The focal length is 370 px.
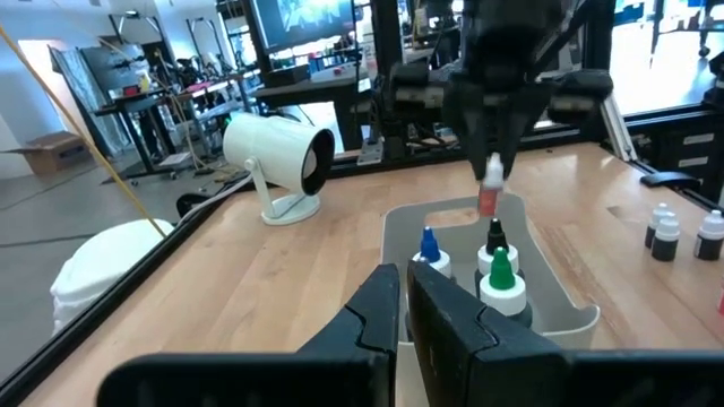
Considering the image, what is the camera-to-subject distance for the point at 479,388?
0.188 feet

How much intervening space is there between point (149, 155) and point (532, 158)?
460.1cm

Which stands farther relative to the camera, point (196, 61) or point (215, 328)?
point (196, 61)

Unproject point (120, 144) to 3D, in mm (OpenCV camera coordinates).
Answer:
(-3109, -808, 4623)

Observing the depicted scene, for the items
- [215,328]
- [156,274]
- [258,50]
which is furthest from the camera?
[258,50]

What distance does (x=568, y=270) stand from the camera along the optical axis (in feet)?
1.264

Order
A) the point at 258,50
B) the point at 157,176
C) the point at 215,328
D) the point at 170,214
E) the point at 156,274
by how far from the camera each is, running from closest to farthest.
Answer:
the point at 215,328, the point at 156,274, the point at 258,50, the point at 170,214, the point at 157,176

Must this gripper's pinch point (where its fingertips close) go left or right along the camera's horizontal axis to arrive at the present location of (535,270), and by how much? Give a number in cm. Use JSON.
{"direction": "right", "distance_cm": 14.3}

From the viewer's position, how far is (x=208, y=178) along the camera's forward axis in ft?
12.415

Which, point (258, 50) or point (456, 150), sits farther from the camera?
point (258, 50)

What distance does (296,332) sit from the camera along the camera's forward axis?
1.243 feet

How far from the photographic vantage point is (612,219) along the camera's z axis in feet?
1.486

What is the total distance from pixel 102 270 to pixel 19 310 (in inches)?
66.02

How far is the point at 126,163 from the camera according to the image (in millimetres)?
4553

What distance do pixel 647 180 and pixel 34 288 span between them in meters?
3.187

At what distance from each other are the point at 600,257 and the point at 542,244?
0.060 meters

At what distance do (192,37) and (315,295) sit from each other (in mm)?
5063

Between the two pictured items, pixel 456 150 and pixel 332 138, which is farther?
pixel 456 150

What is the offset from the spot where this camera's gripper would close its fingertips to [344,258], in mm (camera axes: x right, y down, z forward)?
(-37, 49, 380)

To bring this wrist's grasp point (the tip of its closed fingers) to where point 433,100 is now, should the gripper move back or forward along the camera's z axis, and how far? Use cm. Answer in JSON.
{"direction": "forward", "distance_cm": 22.3}

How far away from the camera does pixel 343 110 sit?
1.192 meters

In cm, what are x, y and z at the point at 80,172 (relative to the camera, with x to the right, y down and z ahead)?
(-397.1, -49.3, 507.2)

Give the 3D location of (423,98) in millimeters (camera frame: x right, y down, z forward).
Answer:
(53, -98, 331)

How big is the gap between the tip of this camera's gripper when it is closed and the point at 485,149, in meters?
0.221

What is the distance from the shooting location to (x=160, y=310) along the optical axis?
46.2 centimetres

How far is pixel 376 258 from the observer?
0.476m

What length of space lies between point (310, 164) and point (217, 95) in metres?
4.595
